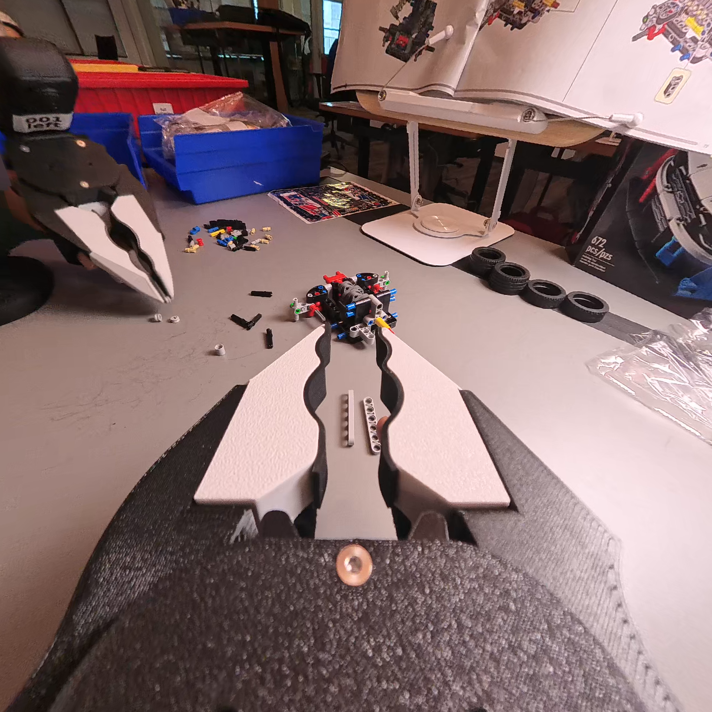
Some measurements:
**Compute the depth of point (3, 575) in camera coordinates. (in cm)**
The camera is 15.2 centimeters from point (3, 575).

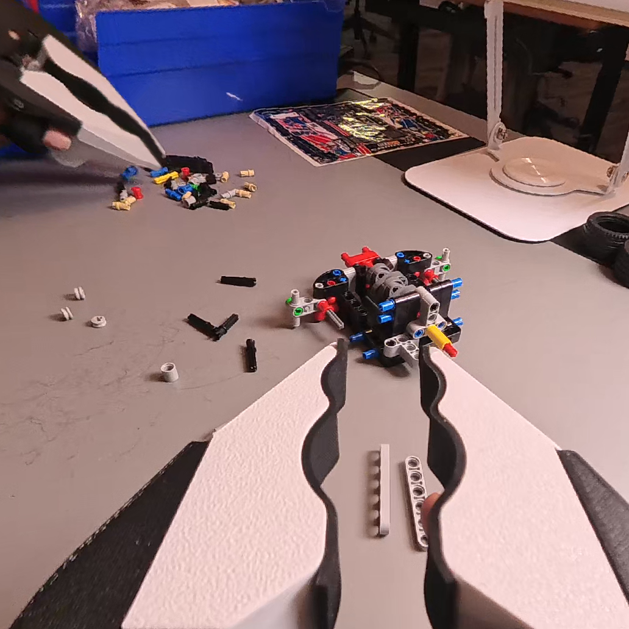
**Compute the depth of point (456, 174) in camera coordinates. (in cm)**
The camera is 49.8 centimeters from point (456, 174).

